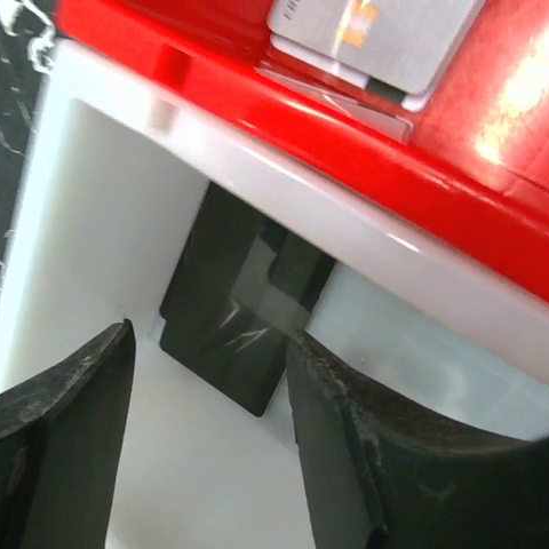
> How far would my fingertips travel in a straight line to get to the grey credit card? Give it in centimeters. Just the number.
10.0
